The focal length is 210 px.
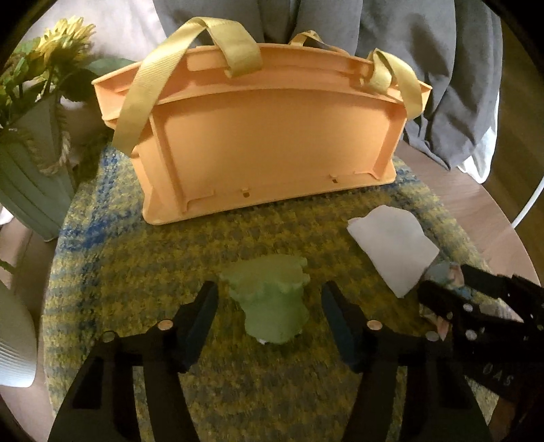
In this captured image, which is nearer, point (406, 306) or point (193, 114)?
point (193, 114)

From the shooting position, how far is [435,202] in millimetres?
222

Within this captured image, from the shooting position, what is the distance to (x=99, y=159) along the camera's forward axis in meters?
0.22

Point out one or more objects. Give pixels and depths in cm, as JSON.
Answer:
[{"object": "orange crate", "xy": [272, 143], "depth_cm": 15.5}, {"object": "green soft toy", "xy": [272, 303], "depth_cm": 11.0}, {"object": "yellow-blue mat", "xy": [153, 258], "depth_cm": 15.6}]

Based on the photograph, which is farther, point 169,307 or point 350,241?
point 350,241

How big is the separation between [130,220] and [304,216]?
175 mm

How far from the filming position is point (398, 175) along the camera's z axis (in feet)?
0.82

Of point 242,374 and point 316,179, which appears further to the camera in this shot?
point 316,179

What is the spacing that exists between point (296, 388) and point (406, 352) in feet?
0.27

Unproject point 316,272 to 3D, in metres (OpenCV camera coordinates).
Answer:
(0.037, 0.031, 0.158)

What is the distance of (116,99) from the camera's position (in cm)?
8.0

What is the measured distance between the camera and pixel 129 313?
125 mm

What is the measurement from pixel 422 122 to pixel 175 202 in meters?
0.51

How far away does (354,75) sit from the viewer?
0.11 meters

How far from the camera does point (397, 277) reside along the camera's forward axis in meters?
0.15

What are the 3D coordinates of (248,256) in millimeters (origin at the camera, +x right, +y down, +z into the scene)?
(-16, 19, 164)

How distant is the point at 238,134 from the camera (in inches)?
5.56

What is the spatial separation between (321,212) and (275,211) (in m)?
0.04
